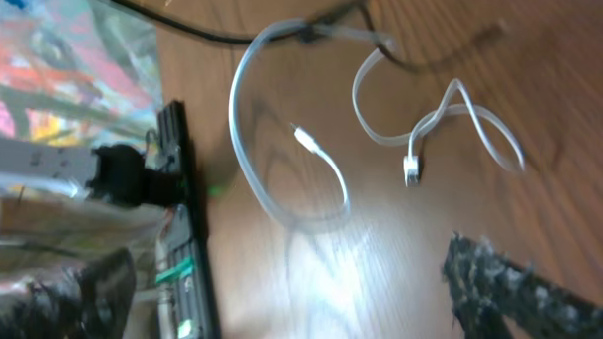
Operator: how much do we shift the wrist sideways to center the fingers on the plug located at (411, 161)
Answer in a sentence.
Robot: Measured left/right from the fingertips, the plug located at (411, 161) sits 0.141 meters to the right.
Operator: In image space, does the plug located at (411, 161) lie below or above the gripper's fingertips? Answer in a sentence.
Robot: In the 2D image, the plug located at (411, 161) is above the gripper's fingertips.
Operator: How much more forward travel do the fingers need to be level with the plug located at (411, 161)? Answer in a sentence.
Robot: Looking down the gripper's axis, the fingertips are behind the plug located at (411, 161) by 0.251 meters.
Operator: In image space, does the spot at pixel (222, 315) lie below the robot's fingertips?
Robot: Yes.
